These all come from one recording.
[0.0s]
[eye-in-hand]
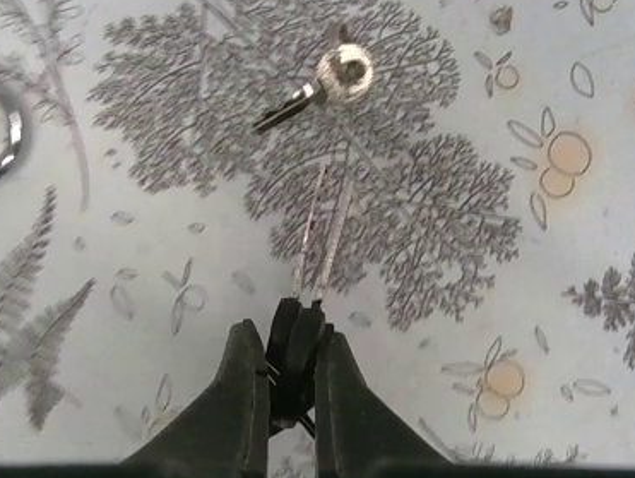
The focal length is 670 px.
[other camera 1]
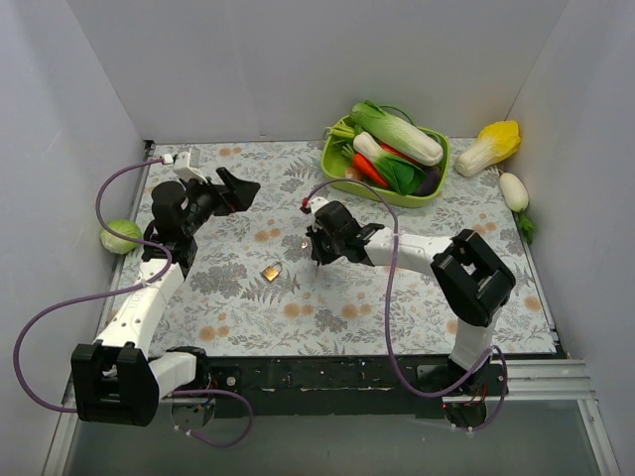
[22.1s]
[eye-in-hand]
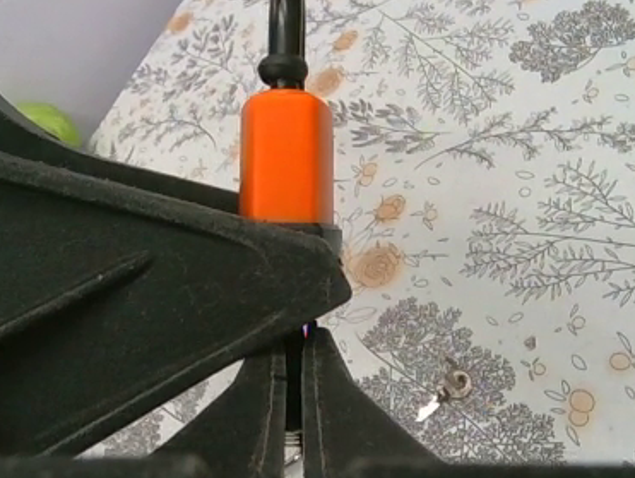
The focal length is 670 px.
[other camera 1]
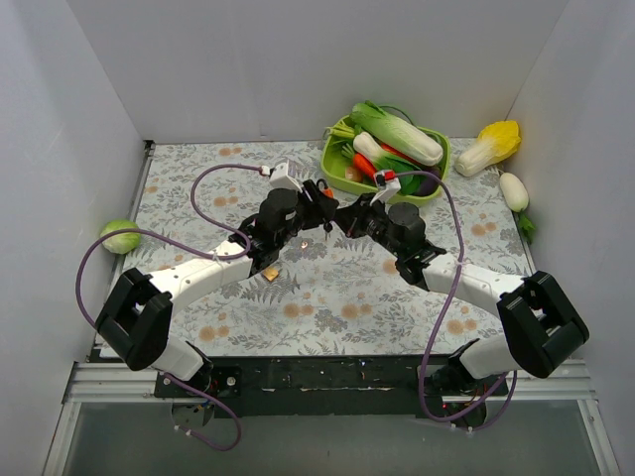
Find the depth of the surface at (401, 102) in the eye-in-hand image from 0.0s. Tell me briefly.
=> About 17.2 centimetres.
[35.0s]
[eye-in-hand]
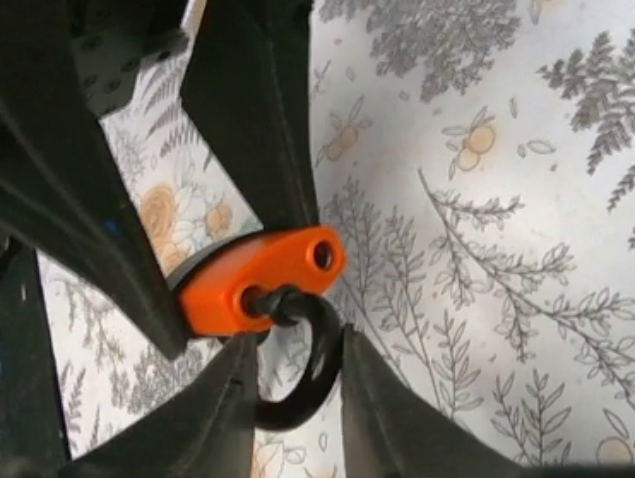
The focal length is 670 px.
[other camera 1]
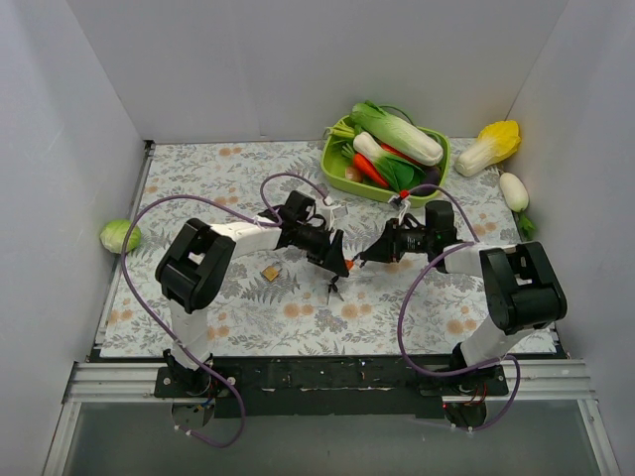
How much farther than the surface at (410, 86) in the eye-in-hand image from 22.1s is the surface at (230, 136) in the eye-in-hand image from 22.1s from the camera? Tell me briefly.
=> Estimated 9.2 centimetres.
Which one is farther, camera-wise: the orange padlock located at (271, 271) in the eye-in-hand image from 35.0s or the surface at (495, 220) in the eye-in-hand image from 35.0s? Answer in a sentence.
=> The surface at (495, 220) in the eye-in-hand image from 35.0s is farther.
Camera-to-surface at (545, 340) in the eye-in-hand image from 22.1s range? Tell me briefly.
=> Depth: 31.9 centimetres.
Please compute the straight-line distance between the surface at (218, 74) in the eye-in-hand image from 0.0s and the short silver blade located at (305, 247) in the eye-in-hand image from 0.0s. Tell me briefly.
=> Roughly 5.1 centimetres.
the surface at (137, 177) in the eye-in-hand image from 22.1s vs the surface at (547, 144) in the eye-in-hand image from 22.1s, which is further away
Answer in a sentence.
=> The surface at (547, 144) in the eye-in-hand image from 22.1s sits farther back.
